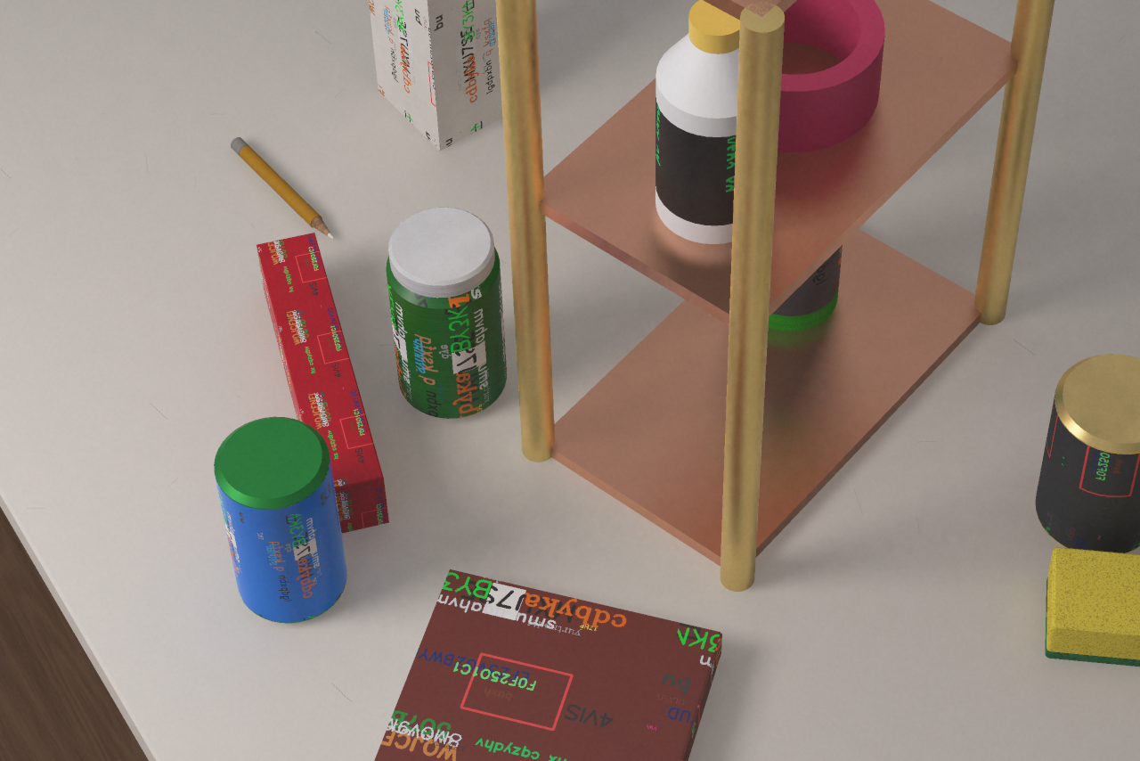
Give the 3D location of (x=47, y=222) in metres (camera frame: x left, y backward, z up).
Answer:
(0.352, -1.819, 0.106)

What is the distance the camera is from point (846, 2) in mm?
1532

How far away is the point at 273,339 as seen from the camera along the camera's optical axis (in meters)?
1.749

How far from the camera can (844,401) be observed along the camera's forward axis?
5.557 feet

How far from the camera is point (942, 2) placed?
1.936 m

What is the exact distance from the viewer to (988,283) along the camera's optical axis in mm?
1714

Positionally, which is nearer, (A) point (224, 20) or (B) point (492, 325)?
(B) point (492, 325)

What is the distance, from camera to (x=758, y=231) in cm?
136.9

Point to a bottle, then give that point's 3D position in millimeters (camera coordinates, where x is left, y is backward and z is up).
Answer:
(698, 127), at (-67, -1412, 132)

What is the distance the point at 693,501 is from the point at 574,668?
14.8cm

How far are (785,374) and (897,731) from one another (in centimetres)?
26.3

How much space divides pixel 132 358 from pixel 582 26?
42.1 cm

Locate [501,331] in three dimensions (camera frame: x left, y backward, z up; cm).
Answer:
(4.2, -167.2, 3.1)

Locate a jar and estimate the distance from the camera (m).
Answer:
(446, 313), 1.618 m

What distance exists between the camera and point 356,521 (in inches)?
64.69

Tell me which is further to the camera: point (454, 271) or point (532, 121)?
point (454, 271)

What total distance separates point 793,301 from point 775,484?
0.127 meters

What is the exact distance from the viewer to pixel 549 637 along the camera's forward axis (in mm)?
1572

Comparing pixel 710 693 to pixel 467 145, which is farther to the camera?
pixel 467 145
